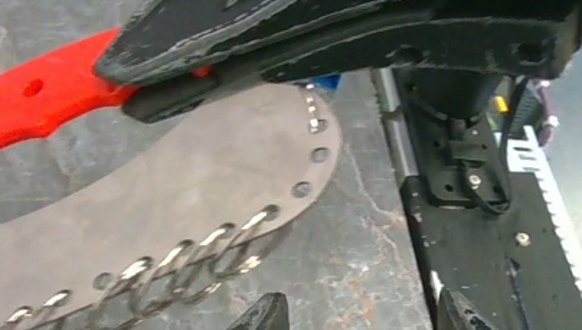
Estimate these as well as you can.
point [43, 257] depth value (meters): 0.15
point [141, 71] observed depth (meters): 0.17
distant one of point [326, 81], point [133, 177]: point [326, 81]
